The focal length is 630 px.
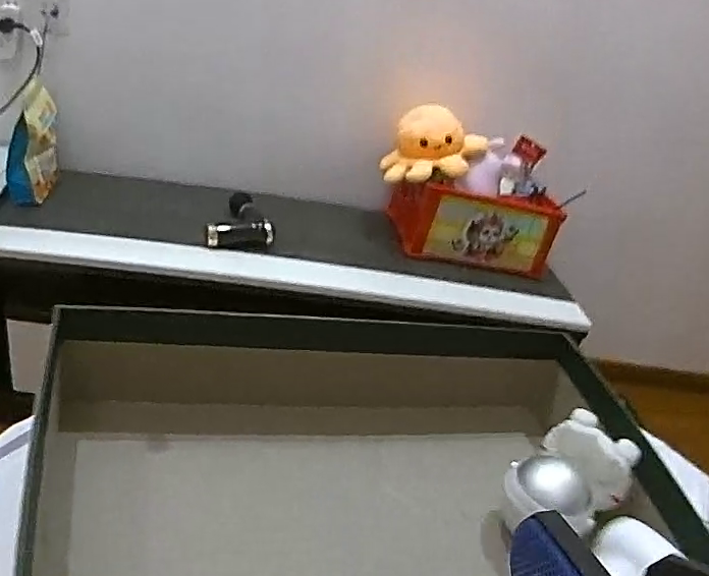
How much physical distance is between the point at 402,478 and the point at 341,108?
1.11 m

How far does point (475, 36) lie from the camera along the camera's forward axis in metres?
1.27

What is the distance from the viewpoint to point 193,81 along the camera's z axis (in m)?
1.21

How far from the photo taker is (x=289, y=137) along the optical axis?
1316 millimetres

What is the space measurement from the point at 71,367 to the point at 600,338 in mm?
1740

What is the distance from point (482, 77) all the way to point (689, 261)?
2.879 feet

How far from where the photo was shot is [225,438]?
29.1 centimetres

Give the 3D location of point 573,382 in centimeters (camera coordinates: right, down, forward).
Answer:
(12.6, 5.1, 34.1)

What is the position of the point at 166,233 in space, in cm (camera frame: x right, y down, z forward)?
(-33.5, -10.1, 109.2)

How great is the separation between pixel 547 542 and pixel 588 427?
0.704 ft

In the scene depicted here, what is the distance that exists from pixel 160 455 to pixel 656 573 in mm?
214

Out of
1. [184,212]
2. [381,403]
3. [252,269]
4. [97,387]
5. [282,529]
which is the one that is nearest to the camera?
[282,529]

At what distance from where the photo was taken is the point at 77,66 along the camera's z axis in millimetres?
1143

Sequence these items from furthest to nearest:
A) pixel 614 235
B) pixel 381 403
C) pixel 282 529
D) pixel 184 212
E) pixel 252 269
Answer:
pixel 614 235, pixel 184 212, pixel 252 269, pixel 381 403, pixel 282 529

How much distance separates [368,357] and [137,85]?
1.08 meters

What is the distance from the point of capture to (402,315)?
112.9 cm

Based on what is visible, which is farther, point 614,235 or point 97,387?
point 614,235

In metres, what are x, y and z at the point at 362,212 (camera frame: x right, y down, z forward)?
(0.019, -0.168, 1.393)

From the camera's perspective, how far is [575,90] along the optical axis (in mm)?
1367

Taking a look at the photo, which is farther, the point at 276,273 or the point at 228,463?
the point at 276,273

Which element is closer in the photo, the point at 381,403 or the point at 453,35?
the point at 381,403

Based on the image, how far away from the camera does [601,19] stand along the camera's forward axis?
1.28m

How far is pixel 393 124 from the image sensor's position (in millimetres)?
1343
